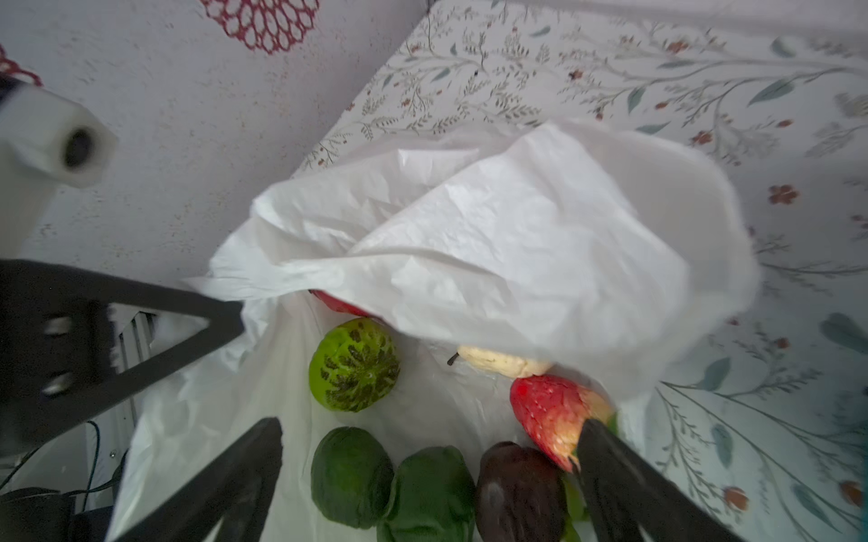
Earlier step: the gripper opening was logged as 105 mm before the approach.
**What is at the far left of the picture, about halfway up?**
A black gripper part with screws

**Distance of the spot at x=549, y=418 from the lens? No need to be exact.**
It's about 196 mm away.

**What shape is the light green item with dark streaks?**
It is roughly round, like a slightly flattened ball.

**how far is the spot at x=549, y=418 off the gripper centerline, left or right? No need to be exact.**
Looks like 78 mm right.

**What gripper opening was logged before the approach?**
The gripper opening was logged as 105 mm.

**How far is the spot at x=354, y=364 from where the fingertips are? No need to be exact.**
I estimate 161 mm.

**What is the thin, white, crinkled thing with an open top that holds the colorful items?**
Bag

